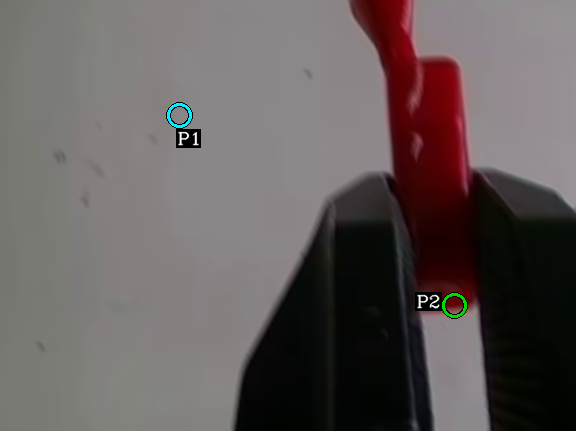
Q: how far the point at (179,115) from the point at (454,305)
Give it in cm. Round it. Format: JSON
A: {"result_cm": 10}
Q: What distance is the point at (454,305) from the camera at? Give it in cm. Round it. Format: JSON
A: {"result_cm": 10}
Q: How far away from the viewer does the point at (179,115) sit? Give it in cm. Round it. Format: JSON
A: {"result_cm": 18}
